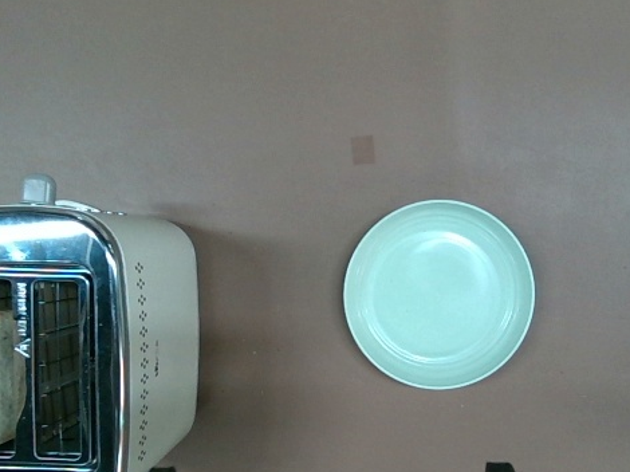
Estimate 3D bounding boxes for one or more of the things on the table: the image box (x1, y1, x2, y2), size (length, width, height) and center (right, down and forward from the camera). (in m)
mint green plate: [343, 200, 535, 389], [0.195, 0.193, 0.021], [0.130, 0.063, 0.540] m

